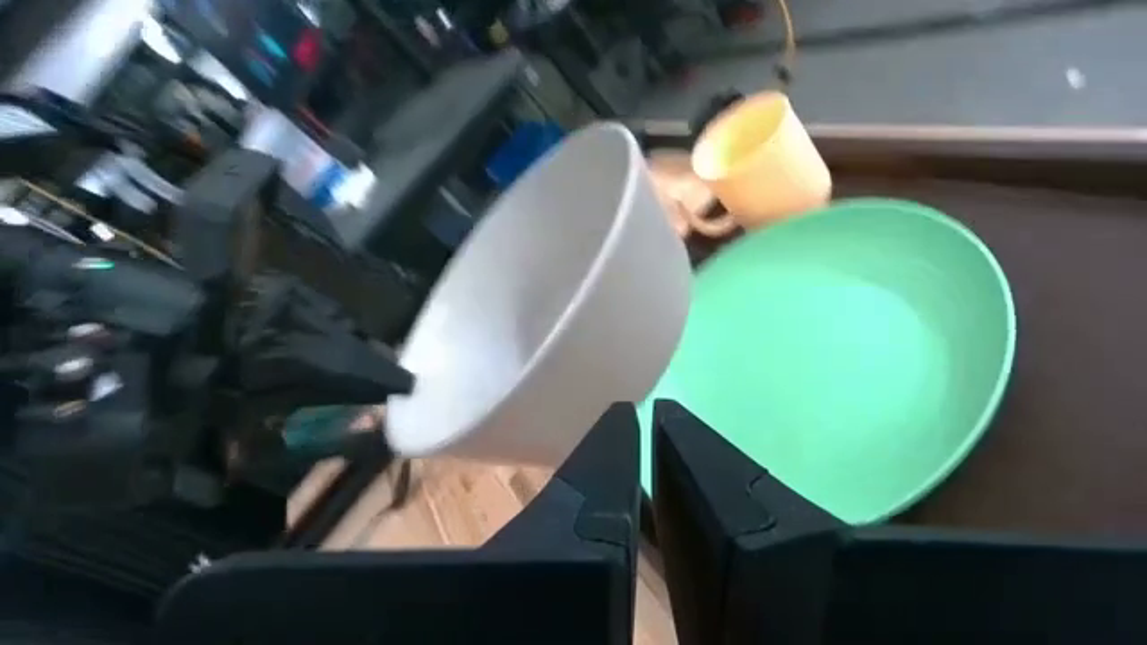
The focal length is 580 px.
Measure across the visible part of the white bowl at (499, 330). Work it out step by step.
Real size ≈ 12.1 cm
Edge pixels: (455, 455), (651, 188)
Size in pixels = sqrt((651 - 455)^2 + (455 - 188)^2) = 331 px
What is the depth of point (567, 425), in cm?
21.2
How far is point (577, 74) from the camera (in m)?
3.292
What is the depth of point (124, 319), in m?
0.231
